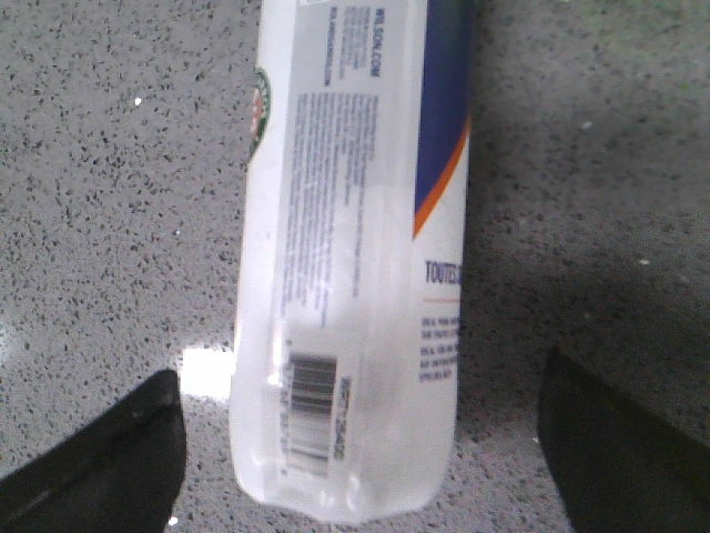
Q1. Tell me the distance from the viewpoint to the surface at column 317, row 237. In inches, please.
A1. 5.3 inches

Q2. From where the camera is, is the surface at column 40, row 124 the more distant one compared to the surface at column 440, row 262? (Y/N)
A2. Y

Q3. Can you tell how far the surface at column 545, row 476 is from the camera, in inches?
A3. 8.2 inches

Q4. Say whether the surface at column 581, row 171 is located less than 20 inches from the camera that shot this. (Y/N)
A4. Y

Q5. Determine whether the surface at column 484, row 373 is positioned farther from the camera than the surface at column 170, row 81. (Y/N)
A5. N

